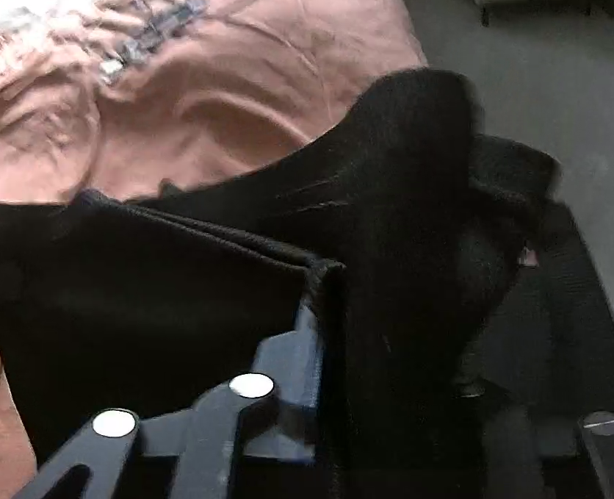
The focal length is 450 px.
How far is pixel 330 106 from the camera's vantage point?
0.311 m

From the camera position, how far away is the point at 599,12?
1199mm

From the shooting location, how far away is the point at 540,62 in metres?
1.085

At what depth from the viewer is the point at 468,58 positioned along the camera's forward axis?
112.9 centimetres

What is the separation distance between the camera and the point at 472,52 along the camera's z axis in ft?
3.757

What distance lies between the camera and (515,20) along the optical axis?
1222mm

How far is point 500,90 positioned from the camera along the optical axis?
3.456 ft

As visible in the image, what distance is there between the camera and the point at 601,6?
3.949ft

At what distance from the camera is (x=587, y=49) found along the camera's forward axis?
108.6 cm
